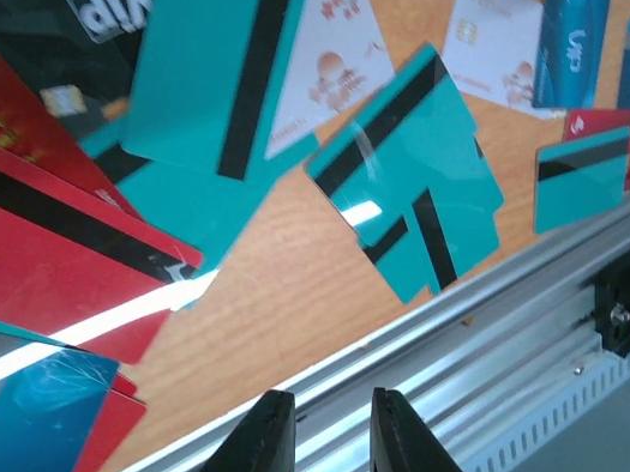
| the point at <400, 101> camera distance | 218 mm |
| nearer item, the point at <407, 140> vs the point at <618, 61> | The point at <407, 140> |
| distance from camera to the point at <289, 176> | 205 mm |
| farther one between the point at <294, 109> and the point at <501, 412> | The point at <501, 412> |
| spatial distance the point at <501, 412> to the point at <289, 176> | 226 mm |
